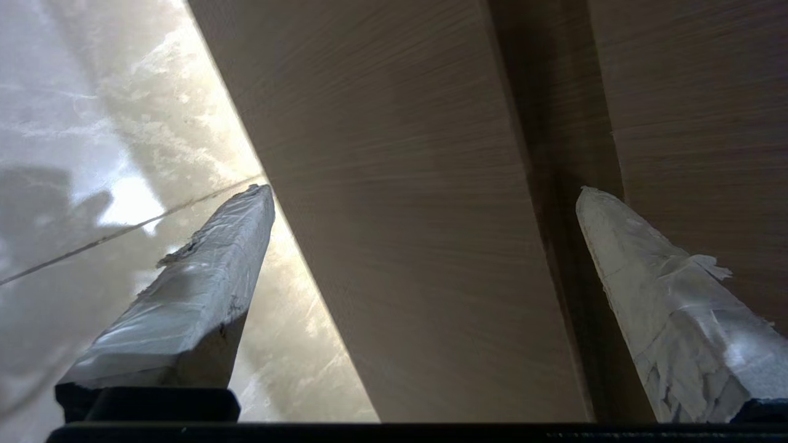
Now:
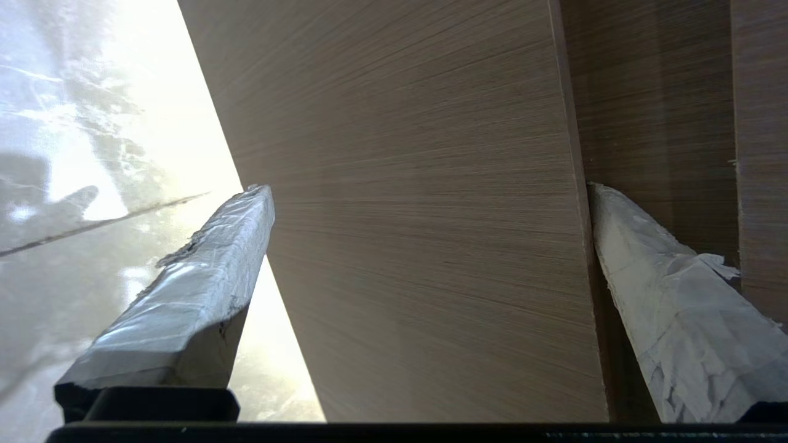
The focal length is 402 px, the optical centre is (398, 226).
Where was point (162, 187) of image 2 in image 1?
[193, 184]
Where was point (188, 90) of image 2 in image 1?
[206, 93]
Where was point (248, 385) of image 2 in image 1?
[288, 356]
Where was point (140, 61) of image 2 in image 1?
[161, 71]
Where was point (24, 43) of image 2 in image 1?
[63, 68]
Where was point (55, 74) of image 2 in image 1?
[91, 92]
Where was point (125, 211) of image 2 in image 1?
[164, 209]
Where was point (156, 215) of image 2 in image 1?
[191, 209]
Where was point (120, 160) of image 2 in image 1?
[155, 163]
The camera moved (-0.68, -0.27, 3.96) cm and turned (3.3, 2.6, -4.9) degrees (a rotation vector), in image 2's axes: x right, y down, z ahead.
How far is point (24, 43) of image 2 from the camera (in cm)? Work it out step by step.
Same point in image 1: (63, 68)
Lens distortion: small
Corrected for the turn = (63, 68) rotated by (-3.3, -2.6, 4.9) degrees = (53, 60)
Shift in x = 53 - 24 = 29 px
Pixels from centre = 53 - 398 = -345 px
Depth = (focal length * move right - pixels from centre * move ahead) / shift = (402 * (-0.68) - (-345) * 3.96) / 29 = (-273.36 - (-1366.2)) / 29 = 1092.84 / 29 = 37.7 cm
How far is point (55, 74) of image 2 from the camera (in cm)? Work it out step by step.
Same point in image 1: (91, 92)
Lens distortion: small
Corrected for the turn = (91, 92) rotated by (-3.3, -2.6, 4.9) degrees = (80, 86)
Shift in x = 80 - 55 = 25 px
Pixels from centre = 80 - 398 = -318 px
Depth = (focal length * move right - pixels from centre * move ahead) / shift = (402 * (-0.68) - (-318) * 3.96) / 25 = (-273.36 - (-1259.28)) / 25 = 985.92 / 25 = 39.4 cm
